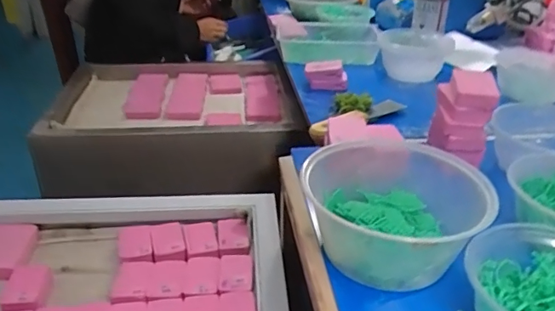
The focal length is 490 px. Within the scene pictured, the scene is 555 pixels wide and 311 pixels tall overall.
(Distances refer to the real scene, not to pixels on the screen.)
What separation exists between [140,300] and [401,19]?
82.2 cm

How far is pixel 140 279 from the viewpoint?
25.92 inches

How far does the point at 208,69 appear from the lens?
1.204m

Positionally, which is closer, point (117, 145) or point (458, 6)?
point (117, 145)

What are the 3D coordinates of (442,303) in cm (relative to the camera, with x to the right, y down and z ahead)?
(13.9, 12.5, 41.5)

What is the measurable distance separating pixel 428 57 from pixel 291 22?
0.347 m

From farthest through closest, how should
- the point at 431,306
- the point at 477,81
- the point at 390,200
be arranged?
the point at 477,81, the point at 390,200, the point at 431,306

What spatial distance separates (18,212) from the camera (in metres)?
0.767

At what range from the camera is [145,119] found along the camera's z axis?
1.002 metres

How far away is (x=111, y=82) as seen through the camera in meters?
1.136

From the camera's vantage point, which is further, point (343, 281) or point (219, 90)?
point (219, 90)

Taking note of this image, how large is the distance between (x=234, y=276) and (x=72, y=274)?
0.766 ft

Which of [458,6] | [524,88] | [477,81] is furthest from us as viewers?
[458,6]

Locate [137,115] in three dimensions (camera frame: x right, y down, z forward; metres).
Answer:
(-0.286, -0.083, 1.007)

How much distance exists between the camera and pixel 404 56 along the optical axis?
2.926 feet

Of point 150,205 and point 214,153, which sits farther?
point 214,153

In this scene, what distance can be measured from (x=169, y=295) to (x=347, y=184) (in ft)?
0.946

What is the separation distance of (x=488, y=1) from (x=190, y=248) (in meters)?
0.785

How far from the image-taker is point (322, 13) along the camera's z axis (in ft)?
3.605

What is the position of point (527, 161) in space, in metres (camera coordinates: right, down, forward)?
(0.265, 0.007, 0.524)

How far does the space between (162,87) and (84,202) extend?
42.5 centimetres

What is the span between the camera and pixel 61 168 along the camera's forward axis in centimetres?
91.4

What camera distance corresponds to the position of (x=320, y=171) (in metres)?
0.494
